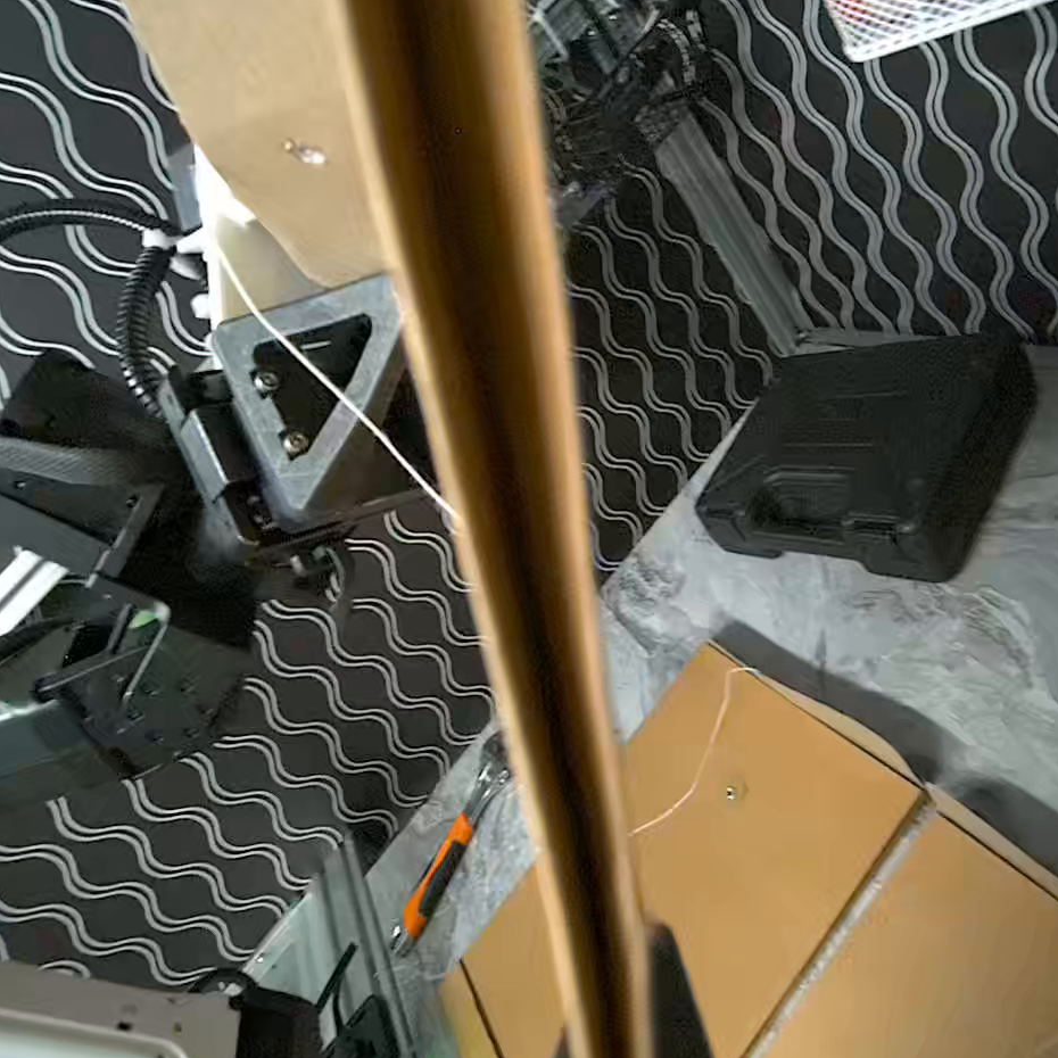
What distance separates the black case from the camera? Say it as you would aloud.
fifty-nine centimetres
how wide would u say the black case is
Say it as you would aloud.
twenty-three centimetres
